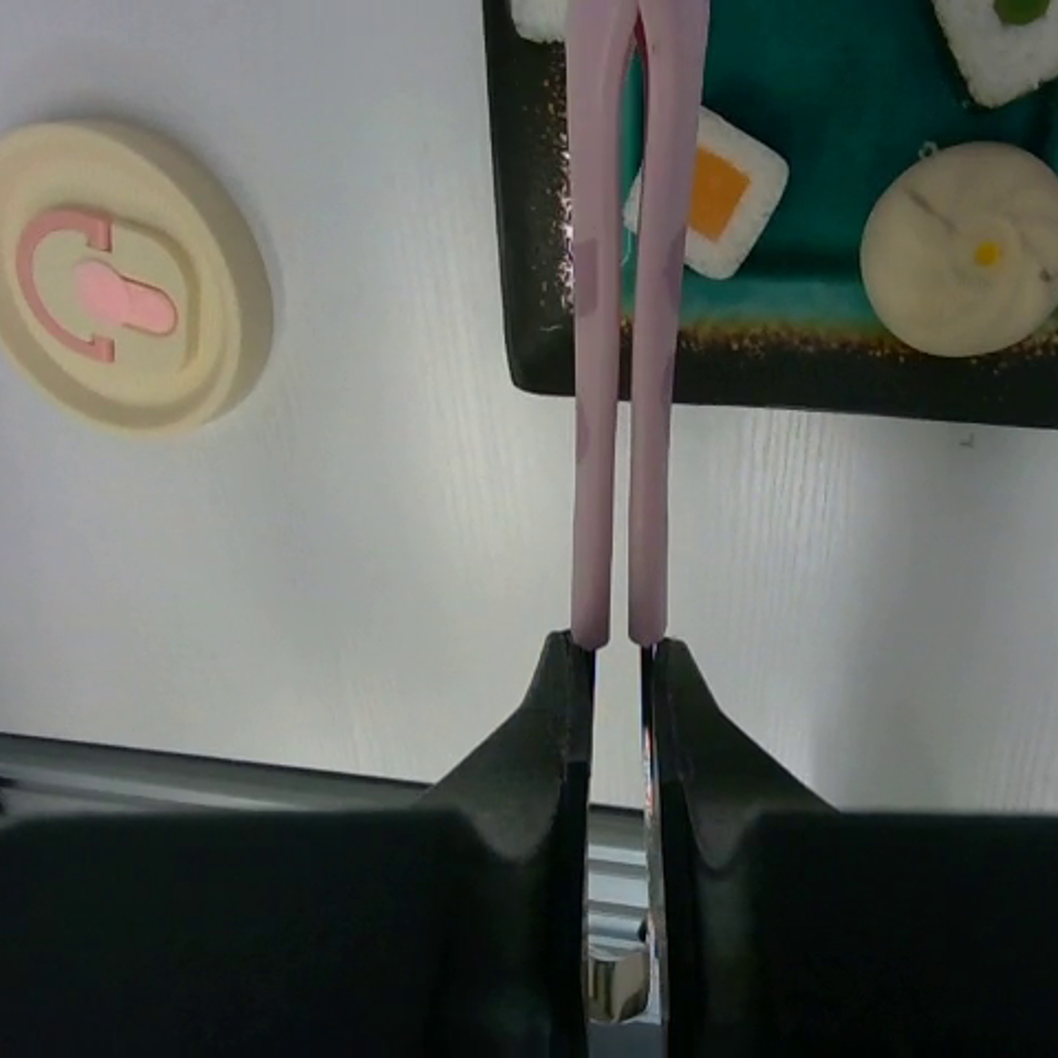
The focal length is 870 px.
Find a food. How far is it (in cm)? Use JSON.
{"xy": [968, 254], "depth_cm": 23.5}
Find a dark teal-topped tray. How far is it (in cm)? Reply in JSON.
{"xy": [840, 82], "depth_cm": 25.1}
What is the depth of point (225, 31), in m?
0.28
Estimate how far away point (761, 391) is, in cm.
28.1
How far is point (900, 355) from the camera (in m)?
0.27
